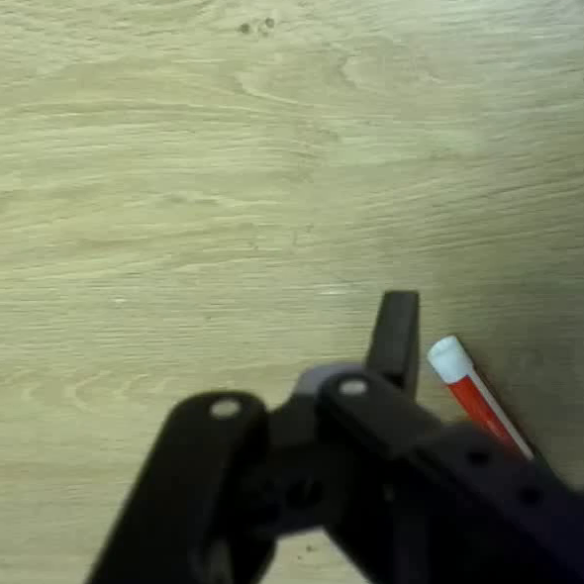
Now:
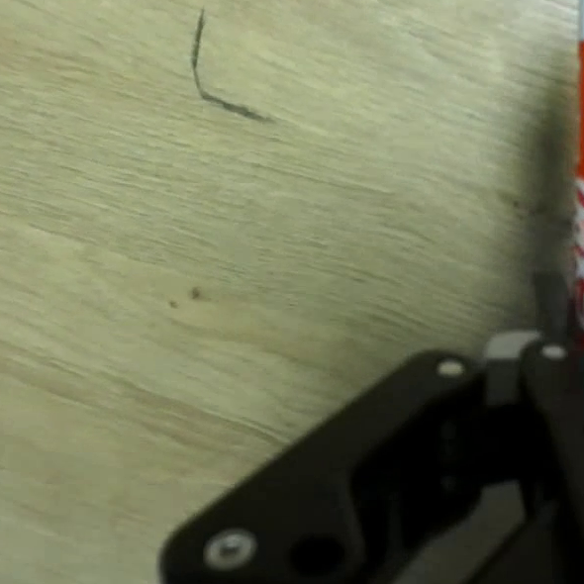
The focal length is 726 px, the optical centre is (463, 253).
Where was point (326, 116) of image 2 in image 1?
hidden
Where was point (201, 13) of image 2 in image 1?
hidden
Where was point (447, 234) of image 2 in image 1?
hidden
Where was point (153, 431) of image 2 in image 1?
out of view
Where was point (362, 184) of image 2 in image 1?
hidden
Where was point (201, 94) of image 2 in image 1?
hidden
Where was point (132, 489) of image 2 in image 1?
out of view
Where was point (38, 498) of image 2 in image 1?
out of view
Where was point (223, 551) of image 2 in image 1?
on the gripper
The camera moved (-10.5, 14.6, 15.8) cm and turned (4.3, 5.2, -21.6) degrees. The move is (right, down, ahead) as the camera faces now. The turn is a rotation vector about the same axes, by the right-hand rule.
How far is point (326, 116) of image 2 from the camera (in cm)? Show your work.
Match in image 1: hidden, so can't triangulate
Depth ≈ 23.8 cm
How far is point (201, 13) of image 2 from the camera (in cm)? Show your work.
Match in image 1: hidden, so can't triangulate
Depth ≈ 23.3 cm
